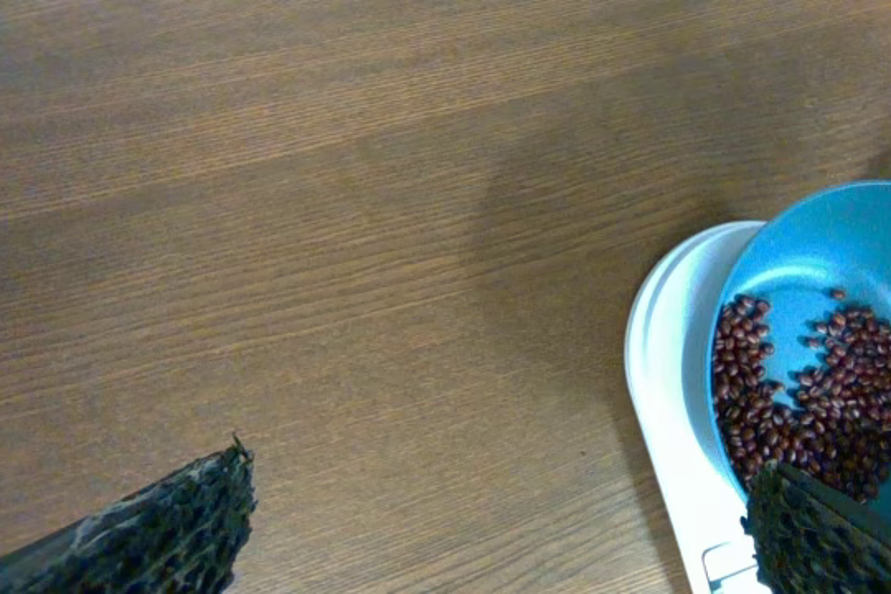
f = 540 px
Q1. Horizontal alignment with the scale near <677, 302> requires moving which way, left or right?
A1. Right

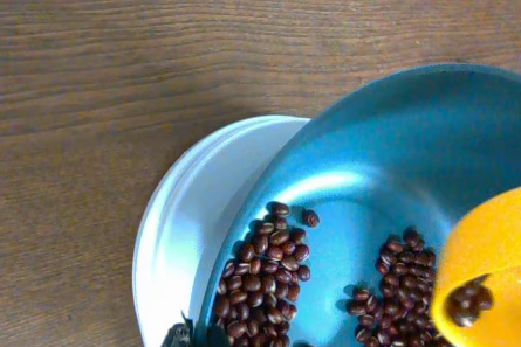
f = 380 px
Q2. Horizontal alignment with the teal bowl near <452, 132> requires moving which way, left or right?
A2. Right

